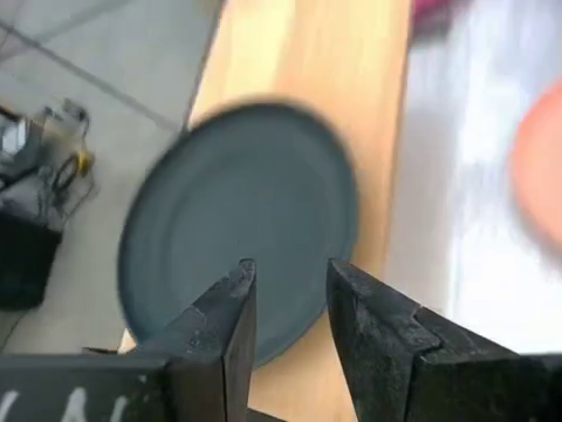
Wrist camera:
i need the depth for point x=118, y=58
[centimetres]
roughly 262.1 cm
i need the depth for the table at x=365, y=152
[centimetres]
roughly 26.2 cm
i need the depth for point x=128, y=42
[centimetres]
roughly 264.4 cm
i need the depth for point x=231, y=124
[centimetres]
roughly 28.5 cm
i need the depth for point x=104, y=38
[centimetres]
roughly 286.2 cm
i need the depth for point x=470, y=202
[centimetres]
roughly 36.1 cm
